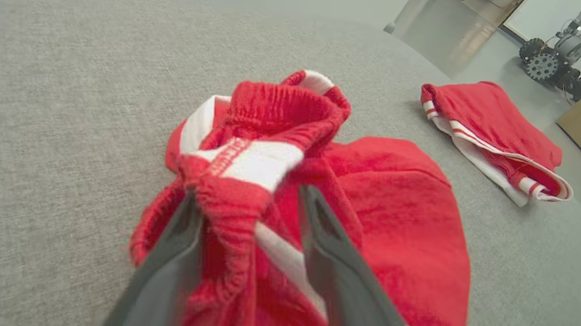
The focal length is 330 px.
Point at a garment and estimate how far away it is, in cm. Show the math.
Pixel: (473, 112)
Endpoints: (447, 86), (560, 200)
Size in pixels = √((560 − 447)² + (200 − 86)²) = 161 px
Actual size ≈ 14.9 cm
Distance = focal length × actual size ÷ size in pixels = 330 × 14.9 ÷ 161 = 30.5 cm
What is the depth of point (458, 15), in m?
3.033
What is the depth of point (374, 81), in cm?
34.5
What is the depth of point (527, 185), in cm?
29.1
